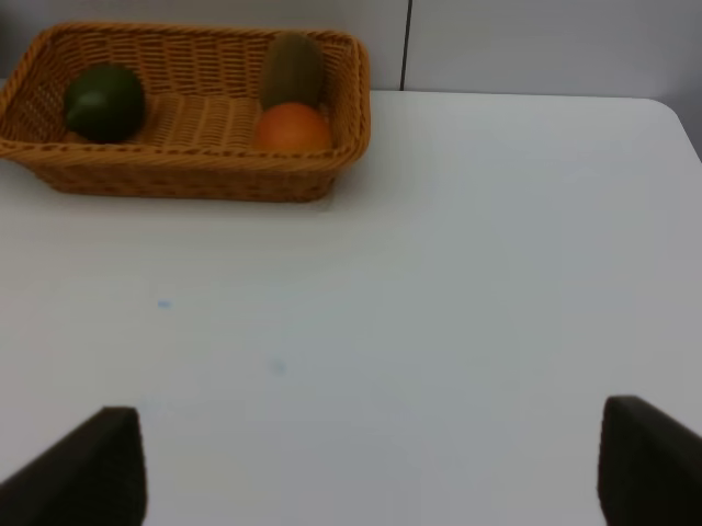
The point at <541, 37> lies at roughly 666 mm from the camera.
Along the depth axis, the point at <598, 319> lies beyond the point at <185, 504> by 112 mm.
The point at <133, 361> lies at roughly 449 mm from the camera.
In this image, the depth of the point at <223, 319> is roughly 477 mm.
